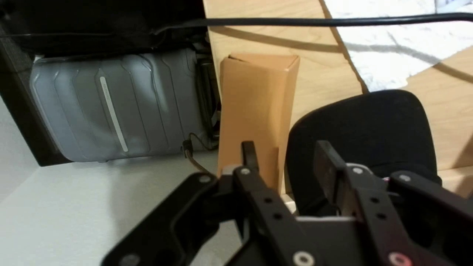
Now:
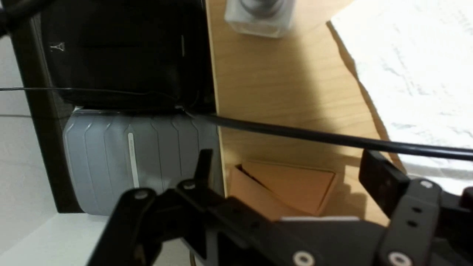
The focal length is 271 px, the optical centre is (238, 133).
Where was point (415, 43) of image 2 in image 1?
out of view
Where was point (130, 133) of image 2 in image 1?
[101, 77]
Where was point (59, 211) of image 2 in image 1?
[40, 165]
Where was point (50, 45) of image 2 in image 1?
out of view
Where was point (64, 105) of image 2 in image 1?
[20, 57]
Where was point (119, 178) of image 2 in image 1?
[99, 124]
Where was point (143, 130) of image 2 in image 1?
[114, 73]
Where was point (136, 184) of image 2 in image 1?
[116, 128]
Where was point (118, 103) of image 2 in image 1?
[84, 47]
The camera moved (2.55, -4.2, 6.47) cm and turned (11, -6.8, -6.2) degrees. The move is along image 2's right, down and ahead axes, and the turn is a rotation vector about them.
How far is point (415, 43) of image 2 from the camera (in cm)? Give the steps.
Match in image 1: out of view, so can't triangulate
Estimated depth ≈ 16.4 cm
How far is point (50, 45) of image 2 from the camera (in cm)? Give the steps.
Match in image 1: out of view, so can't triangulate
Estimated depth ≈ 73.8 cm
